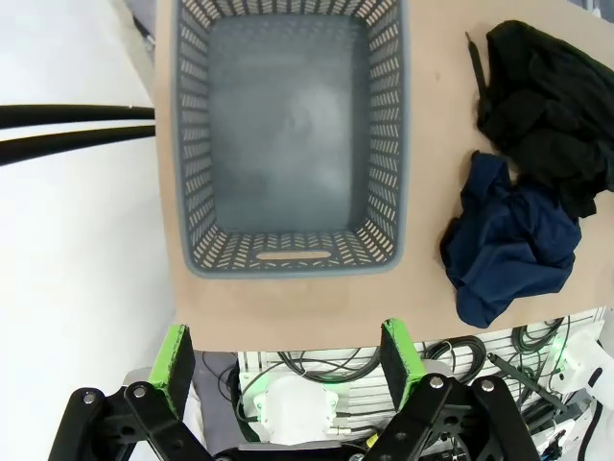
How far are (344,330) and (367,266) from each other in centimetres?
20.4

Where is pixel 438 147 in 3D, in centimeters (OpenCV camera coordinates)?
(18.0, -11.7, 44.2)

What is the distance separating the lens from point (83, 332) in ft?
1.882

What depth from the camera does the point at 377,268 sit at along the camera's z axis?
0.349m

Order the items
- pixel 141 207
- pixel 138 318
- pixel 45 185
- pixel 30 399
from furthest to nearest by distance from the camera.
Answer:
pixel 141 207 > pixel 138 318 > pixel 45 185 > pixel 30 399

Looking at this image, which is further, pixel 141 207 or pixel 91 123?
pixel 141 207

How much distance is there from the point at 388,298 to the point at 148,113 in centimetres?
52.5

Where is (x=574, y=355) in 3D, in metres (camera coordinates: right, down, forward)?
(0.734, 0.337, 0.710)

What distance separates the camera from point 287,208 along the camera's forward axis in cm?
45.3

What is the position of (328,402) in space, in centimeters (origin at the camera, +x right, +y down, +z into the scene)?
(4.6, 36.3, 68.5)

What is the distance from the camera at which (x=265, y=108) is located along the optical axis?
412 mm

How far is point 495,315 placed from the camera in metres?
0.529

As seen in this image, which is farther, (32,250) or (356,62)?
(32,250)

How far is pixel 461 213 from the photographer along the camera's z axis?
46.9 centimetres

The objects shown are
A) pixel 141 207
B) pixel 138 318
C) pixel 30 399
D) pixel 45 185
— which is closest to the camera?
pixel 30 399

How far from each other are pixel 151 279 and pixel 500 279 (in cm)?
88.2

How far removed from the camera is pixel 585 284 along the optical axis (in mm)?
539

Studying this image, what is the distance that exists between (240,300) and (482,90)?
1.505ft

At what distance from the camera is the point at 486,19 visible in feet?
1.267

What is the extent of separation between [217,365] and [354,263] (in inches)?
57.73

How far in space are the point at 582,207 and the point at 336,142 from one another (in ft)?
1.270

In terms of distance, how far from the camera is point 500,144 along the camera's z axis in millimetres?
427

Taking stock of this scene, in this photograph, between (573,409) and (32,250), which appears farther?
(573,409)
